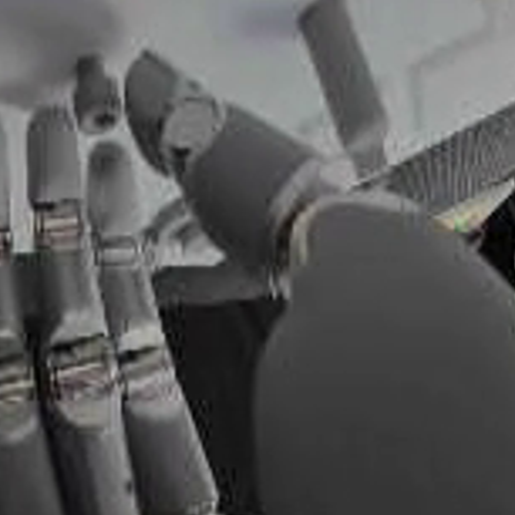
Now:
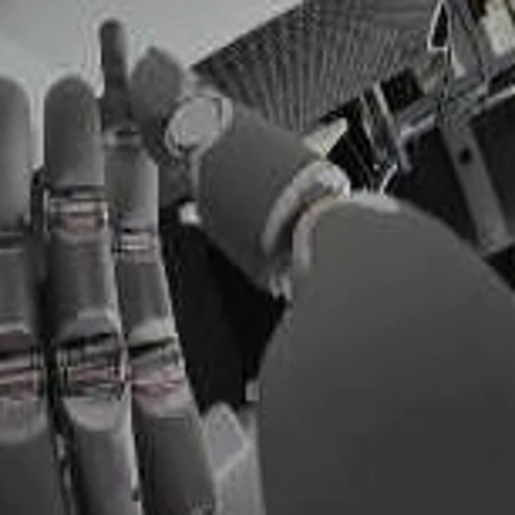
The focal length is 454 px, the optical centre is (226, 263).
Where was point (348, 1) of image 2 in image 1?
out of view
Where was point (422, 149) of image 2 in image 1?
out of view
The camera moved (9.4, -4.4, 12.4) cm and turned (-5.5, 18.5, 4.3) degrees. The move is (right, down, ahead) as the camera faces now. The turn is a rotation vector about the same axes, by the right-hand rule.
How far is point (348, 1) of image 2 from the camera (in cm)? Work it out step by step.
Match in image 1: out of view, so can't triangulate
Depth by eye ≈ 28.3 cm
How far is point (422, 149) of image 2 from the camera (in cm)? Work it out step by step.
Match in image 1: out of view, so can't triangulate
Depth by eye ≈ 121.9 cm
